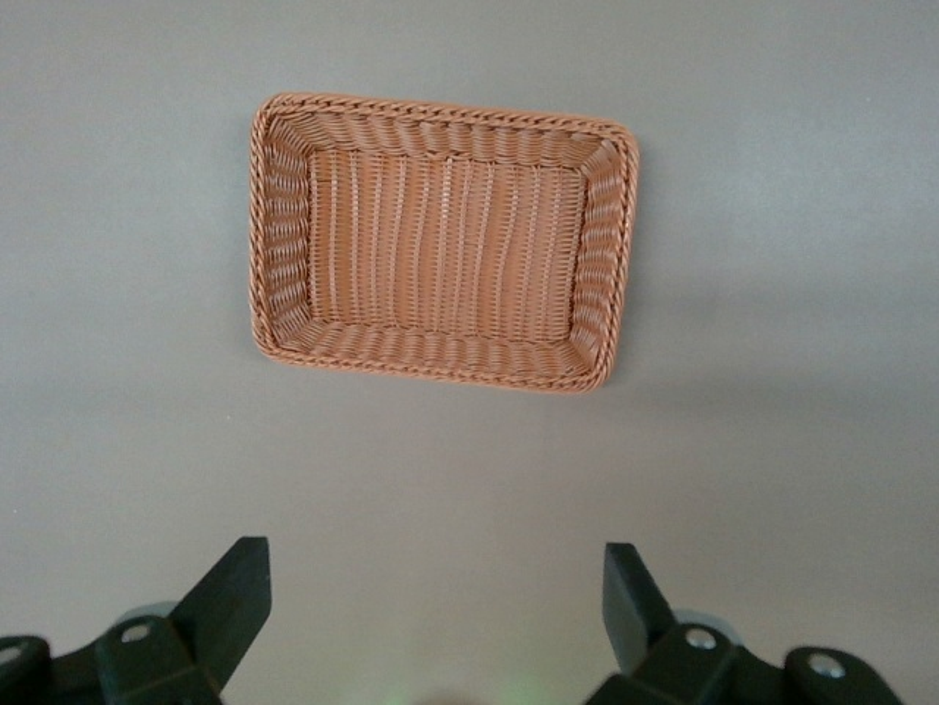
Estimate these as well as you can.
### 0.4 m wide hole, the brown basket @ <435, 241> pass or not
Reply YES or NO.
YES

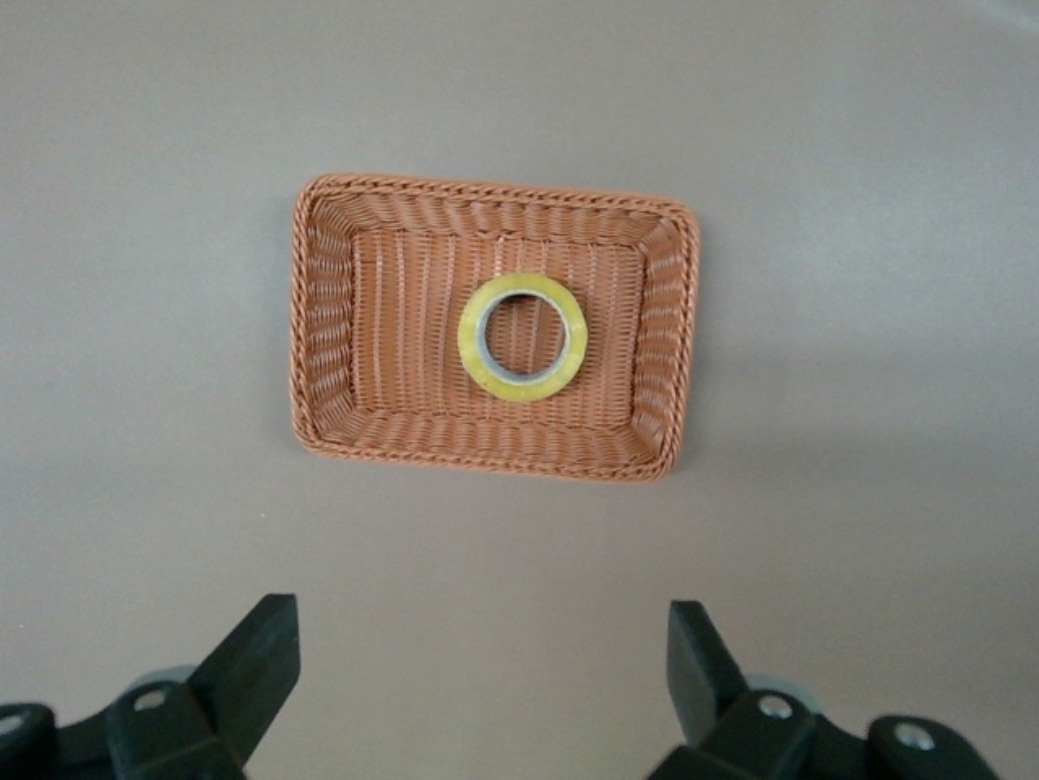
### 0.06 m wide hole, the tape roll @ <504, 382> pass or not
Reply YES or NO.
NO

